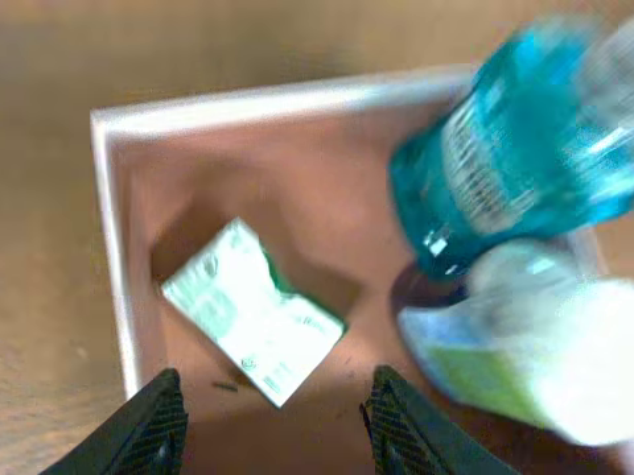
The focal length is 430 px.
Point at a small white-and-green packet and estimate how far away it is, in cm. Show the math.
Position in the image: (251, 310)
Edges: (197, 253), (313, 369)
Span in pixels = √((313 − 197)² + (369 − 253)²) = 164 px
Real span ≈ 8.4 cm
Depth = focal length × real span ÷ span in pixels = 430 × 8.4 ÷ 164 = 22.0 cm
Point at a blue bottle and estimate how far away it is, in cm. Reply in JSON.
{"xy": [518, 157], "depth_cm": 16.1}
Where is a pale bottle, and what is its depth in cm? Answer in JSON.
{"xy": [531, 345], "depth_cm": 15.1}
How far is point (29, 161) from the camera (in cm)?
25.3
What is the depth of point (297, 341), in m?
0.22
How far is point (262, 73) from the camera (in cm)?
28.4
